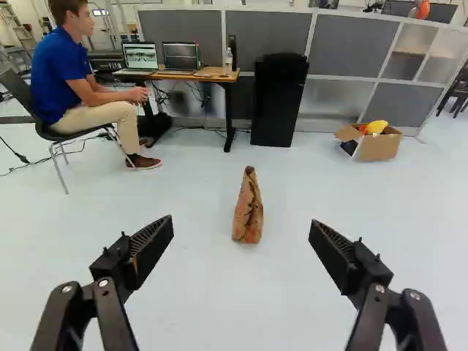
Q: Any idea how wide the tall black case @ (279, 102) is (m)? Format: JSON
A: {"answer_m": 0.434}
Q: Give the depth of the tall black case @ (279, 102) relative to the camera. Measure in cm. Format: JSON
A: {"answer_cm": 165.7}
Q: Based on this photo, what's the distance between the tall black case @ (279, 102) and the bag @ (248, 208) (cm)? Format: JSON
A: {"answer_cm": 120.4}
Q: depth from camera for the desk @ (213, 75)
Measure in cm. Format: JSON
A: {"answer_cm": 140.5}
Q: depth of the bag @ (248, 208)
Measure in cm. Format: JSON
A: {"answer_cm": 91.9}
